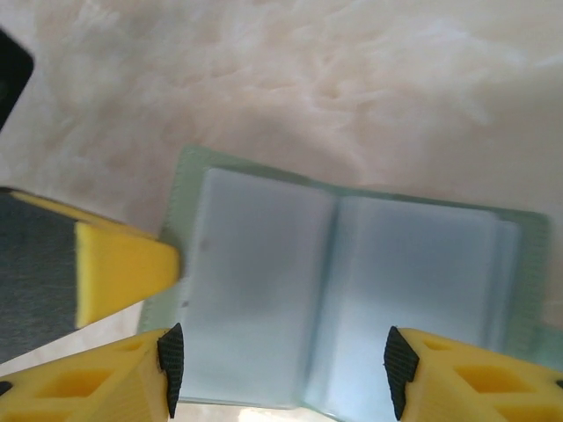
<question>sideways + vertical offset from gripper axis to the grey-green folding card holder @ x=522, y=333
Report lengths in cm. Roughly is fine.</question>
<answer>9 to the right; 2 down</answer>
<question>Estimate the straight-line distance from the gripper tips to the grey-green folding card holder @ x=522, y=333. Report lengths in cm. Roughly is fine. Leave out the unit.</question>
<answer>9</answer>
